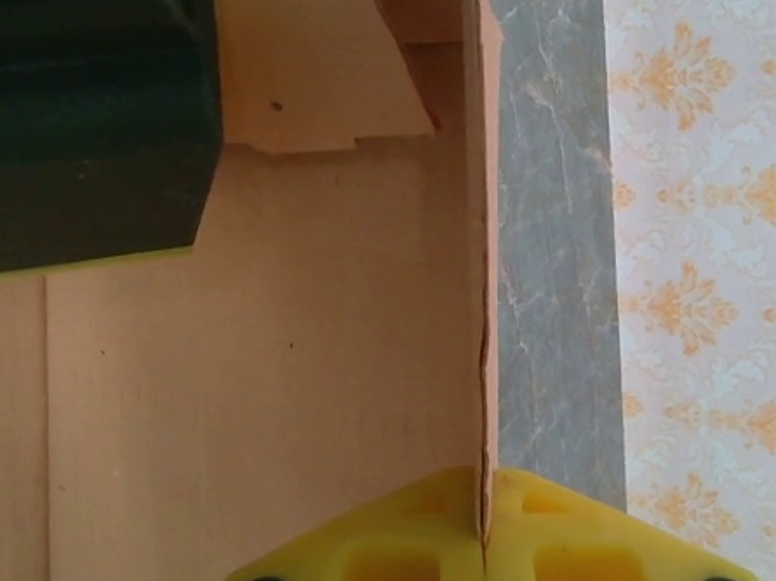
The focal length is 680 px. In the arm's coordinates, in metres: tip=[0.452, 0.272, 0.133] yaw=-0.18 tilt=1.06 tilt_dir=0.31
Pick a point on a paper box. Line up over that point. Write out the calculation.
Paper box: pixel (141, 425)
Spot straight below the gripper: (175, 419)
Error right in the image ≈ -0.002 m
Error up in the image ≈ -0.002 m
Image right, in the arm's axes = (cos(yaw), sin(yaw)) = (cos(-0.18), sin(-0.18)) = (0.984, -0.179)
Image up, in the arm's axes = (-sin(yaw), cos(yaw)) = (0.179, 0.984)
Move = error right × image right + error up × image up = -0.002 × (0.984, -0.179) + (-0.002) × (0.179, 0.984) = (-0.002, -0.002) m
Goal = tip + move = (0.452, 0.272) + (-0.002, -0.002) = (0.450, 0.270) m
Length of the move = √((-0.002)² + (-0.002)²) = 0.003 m
Lined up already (within 0.02 m)? 0.003 < 0.02, so yes
